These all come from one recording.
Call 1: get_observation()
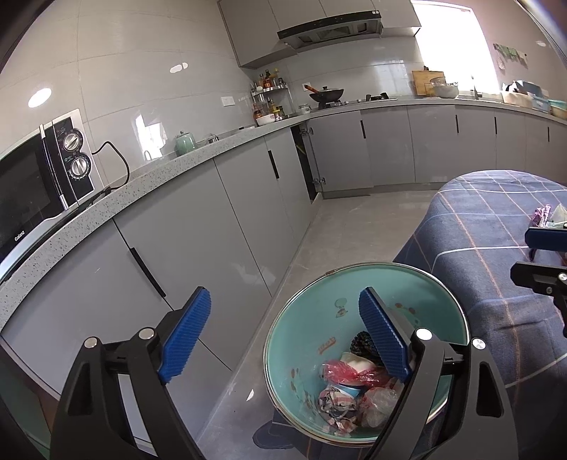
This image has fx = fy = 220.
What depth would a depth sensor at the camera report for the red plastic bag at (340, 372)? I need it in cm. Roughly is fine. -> 27 cm
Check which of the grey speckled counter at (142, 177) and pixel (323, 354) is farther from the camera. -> the grey speckled counter at (142, 177)
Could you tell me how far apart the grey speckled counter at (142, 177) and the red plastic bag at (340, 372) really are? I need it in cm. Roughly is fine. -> 54 cm
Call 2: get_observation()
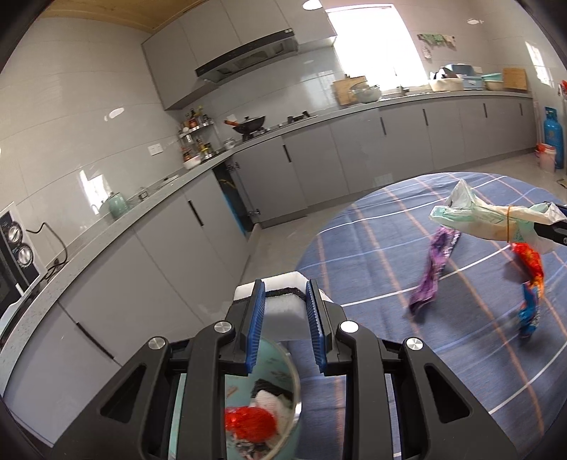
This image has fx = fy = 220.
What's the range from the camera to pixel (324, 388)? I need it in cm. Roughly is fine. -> 16 cm
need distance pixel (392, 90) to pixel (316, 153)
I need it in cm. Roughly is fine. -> 125 cm
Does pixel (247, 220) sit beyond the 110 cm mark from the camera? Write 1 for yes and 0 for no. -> 1
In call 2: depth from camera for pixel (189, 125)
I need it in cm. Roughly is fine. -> 189 cm
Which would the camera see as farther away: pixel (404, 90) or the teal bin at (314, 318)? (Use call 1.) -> pixel (404, 90)
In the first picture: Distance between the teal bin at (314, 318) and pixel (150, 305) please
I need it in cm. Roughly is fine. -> 40 cm
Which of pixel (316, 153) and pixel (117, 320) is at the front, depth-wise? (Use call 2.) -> pixel (117, 320)
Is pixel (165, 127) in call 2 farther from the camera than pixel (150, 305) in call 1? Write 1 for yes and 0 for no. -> 1
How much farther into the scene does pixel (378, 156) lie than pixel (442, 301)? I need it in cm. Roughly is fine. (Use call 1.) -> 139 cm
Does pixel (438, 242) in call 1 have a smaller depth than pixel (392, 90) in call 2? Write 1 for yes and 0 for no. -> 1
